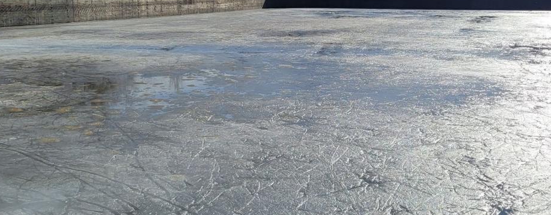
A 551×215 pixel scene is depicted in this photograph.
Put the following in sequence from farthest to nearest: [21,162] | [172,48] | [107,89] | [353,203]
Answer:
[172,48], [107,89], [21,162], [353,203]

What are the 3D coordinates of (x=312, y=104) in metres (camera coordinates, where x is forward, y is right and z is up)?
(8.41, 0.46, 0.04)

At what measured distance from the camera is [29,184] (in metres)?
5.05

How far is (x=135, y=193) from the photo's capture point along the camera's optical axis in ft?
16.0

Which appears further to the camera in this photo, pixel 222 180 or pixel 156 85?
pixel 156 85

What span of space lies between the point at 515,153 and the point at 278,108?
301cm

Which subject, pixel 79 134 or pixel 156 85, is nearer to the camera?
pixel 79 134

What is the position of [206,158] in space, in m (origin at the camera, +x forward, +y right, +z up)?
(5.85, -0.59, -0.43)

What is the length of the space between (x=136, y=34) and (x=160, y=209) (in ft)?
53.3

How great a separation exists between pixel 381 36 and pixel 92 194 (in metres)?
15.8

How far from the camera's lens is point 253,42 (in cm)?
1745

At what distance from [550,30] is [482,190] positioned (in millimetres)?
20393

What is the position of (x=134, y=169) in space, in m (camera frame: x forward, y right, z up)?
(5.47, -1.12, -0.49)

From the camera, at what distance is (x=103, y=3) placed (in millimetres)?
29599

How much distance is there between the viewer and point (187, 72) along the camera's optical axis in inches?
444

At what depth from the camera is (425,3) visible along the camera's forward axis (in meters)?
51.9

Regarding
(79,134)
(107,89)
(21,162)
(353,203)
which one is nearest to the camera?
(353,203)

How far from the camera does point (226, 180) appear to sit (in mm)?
5193

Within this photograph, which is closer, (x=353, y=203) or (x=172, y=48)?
(x=353, y=203)

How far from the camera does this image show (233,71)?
11521mm

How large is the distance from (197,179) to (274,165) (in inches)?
27.7

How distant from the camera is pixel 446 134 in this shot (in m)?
6.74

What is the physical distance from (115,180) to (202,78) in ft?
18.2
